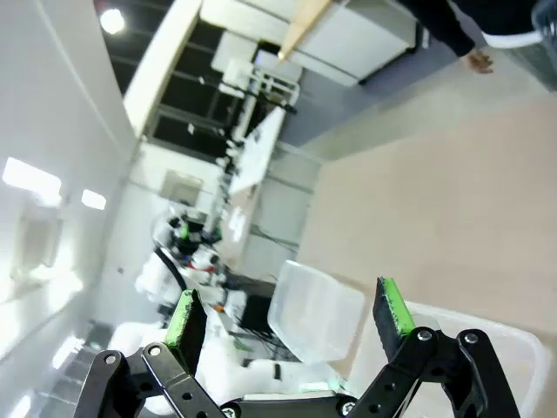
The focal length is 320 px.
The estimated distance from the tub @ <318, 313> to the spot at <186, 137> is 157.3 in.
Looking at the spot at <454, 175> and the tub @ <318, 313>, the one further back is the tub @ <318, 313>.
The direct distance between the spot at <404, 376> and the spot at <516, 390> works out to 16.1 in.
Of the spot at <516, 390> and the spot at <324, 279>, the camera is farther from the spot at <324, 279>.
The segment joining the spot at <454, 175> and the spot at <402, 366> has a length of 22.4 in.
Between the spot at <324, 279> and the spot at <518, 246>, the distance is 22.2 in.
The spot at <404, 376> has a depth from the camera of 3.0 in.
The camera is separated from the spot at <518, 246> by 14.9 in.
